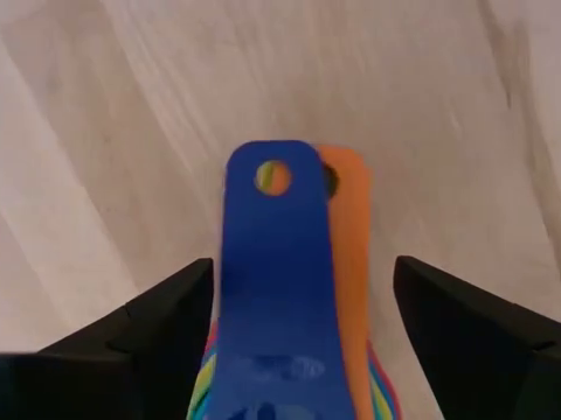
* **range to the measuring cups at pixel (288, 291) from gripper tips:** 0.4 inches
